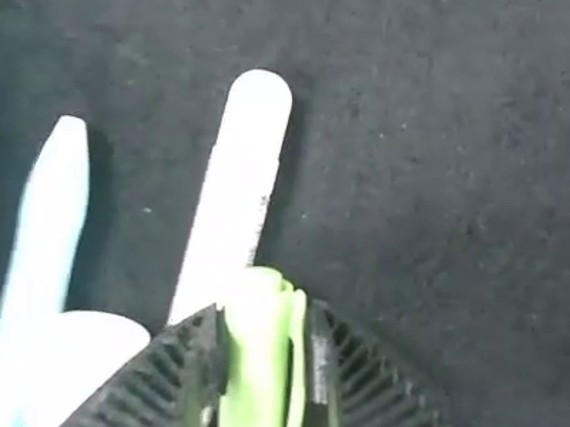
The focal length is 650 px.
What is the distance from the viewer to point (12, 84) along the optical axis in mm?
129

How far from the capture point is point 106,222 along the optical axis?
0.13 metres

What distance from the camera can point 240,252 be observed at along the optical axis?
13.0cm

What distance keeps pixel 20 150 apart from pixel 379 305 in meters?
0.08

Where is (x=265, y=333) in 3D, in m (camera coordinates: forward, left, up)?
(0.120, 0.004, -0.023)

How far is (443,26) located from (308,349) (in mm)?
66

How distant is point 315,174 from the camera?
13.1 cm

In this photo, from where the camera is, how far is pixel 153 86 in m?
0.13

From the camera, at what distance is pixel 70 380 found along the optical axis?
13.1 cm

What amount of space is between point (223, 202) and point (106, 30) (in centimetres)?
4.0

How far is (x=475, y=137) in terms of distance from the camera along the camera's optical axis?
0.13m

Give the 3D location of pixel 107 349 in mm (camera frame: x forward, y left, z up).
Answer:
(131, 36, -28)

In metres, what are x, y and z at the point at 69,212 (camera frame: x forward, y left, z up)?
(0.128, 0.042, 0.000)

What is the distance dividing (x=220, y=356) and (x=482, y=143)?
66 mm

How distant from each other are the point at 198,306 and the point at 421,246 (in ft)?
0.16

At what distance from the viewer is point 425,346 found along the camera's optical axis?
0.14m

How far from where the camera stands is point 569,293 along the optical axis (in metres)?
0.13

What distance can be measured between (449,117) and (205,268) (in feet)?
0.19
